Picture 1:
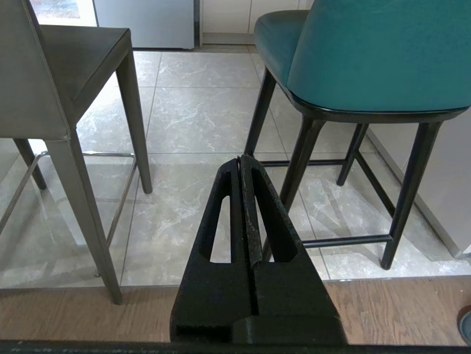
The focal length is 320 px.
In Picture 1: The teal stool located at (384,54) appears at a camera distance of fifty centimetres.
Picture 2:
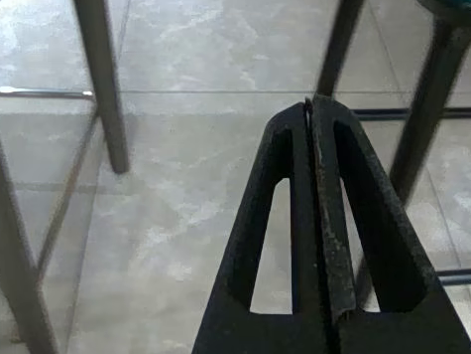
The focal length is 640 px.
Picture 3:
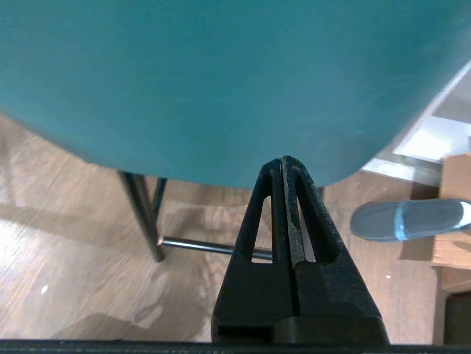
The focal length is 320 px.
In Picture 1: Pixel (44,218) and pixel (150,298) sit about forty-eight centimetres from each other.
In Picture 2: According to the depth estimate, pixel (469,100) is one hundred thirty-seven centimetres from the camera.
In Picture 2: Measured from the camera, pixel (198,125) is one hundred twenty-nine centimetres away.
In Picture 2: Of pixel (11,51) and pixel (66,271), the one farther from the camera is pixel (11,51).
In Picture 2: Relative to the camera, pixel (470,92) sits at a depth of one hundred thirty-nine centimetres.
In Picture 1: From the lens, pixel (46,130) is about forty-eight centimetres away.
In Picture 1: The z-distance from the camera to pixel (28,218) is one hundred three centimetres.
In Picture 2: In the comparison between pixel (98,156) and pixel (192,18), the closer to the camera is pixel (98,156).
